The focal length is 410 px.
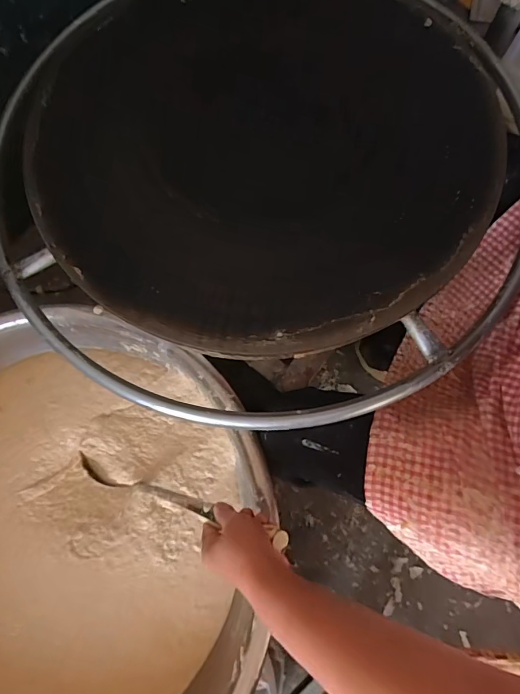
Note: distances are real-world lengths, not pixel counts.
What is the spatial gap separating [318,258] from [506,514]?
31.5 centimetres

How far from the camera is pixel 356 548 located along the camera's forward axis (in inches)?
36.18

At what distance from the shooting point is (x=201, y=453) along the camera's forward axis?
0.661 meters

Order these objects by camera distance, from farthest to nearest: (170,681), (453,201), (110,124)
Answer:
(170,681)
(110,124)
(453,201)

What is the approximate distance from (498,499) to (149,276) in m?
0.425

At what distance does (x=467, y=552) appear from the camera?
1.507 ft

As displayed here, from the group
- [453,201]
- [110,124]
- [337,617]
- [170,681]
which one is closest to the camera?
[337,617]

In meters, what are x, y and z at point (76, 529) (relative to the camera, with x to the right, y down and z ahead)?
(-0.265, 0.253, 0.660)

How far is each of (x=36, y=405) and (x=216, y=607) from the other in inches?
15.47

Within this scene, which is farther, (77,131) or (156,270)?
(77,131)

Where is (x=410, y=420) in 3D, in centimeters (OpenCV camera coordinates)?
(17.6, 7.9, 49.2)

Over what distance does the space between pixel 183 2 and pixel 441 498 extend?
730 mm

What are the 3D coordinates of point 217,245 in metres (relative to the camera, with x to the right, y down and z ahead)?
(-0.047, -0.118, 0.447)

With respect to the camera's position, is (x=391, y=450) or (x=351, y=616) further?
(x=391, y=450)

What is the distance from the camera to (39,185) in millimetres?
468

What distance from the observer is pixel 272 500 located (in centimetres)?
55.1

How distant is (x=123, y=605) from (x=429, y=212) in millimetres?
650

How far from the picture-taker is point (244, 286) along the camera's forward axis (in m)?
0.442

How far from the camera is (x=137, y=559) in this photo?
2.102ft

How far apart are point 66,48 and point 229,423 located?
0.549 metres

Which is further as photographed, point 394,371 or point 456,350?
point 394,371

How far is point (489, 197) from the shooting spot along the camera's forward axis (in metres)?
0.432

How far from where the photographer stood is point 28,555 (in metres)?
0.650
